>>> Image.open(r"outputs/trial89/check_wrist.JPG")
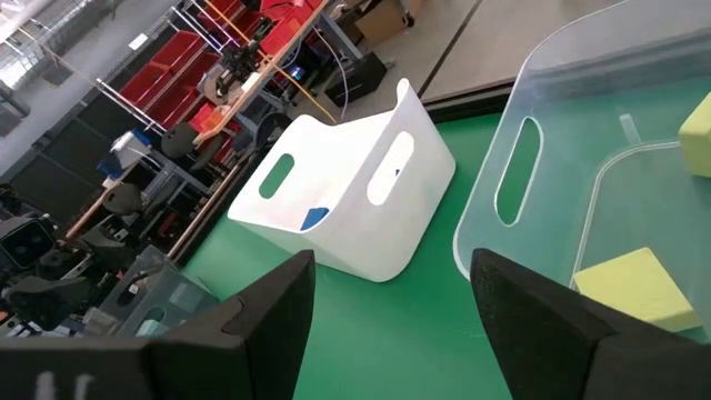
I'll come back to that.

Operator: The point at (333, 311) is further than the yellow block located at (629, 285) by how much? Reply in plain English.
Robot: My estimate is 150 mm.
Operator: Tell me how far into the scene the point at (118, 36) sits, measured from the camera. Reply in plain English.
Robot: Approximately 3546 mm.
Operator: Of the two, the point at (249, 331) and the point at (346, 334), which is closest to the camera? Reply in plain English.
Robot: the point at (249, 331)
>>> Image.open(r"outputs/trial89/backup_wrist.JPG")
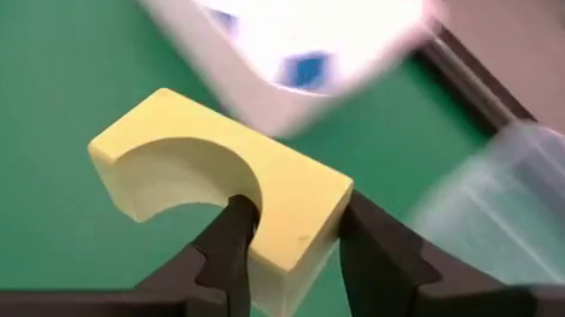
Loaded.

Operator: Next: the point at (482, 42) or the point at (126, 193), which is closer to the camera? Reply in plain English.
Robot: I'd say the point at (126, 193).
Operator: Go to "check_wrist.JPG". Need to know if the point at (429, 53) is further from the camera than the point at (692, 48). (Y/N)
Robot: Y
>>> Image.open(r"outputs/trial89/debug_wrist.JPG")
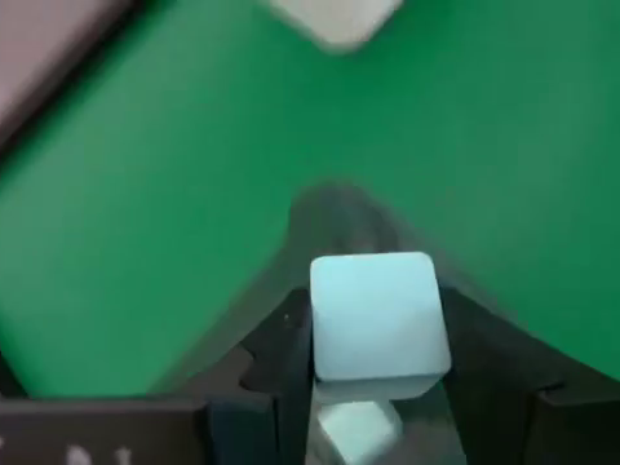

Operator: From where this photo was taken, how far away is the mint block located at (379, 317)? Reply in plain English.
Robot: About 95 mm.
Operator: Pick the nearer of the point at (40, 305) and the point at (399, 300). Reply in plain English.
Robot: The closer one is the point at (399, 300).
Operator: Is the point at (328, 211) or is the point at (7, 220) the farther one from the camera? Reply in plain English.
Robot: The point at (7, 220) is more distant.
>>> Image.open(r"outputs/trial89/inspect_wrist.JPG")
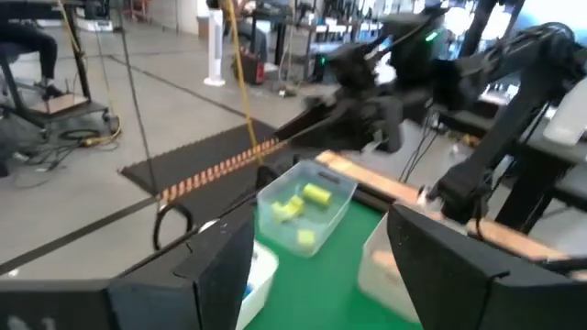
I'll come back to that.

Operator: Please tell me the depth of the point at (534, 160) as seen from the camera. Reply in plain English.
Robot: Somewhere near 779 mm.
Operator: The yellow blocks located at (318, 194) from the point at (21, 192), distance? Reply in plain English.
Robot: Straight line: 2000 mm.
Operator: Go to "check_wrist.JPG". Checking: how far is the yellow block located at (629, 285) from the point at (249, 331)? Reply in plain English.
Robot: I'd say 145 mm.
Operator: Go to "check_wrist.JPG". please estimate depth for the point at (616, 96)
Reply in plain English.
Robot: The depth is 183 mm.
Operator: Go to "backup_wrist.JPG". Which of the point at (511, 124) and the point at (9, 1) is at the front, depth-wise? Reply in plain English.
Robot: The point at (9, 1) is the nearer one.
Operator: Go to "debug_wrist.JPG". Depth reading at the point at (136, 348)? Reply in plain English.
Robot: Estimated at 290 mm.
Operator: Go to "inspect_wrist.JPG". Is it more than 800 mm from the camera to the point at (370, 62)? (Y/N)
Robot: N
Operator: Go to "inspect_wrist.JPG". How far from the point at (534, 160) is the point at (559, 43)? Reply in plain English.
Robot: About 469 mm apart.
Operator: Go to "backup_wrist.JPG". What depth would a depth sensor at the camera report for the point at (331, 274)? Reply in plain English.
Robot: Around 261 mm.
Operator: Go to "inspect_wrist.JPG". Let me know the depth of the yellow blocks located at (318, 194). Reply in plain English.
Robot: It's 652 mm away.
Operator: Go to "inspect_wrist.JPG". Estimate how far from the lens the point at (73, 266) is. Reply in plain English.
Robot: Somewhere near 1375 mm.
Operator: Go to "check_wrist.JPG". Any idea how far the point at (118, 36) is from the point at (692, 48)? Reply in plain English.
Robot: Straight line: 4516 mm.
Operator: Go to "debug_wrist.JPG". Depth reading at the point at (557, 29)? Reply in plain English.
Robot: Somewhere near 259 mm.
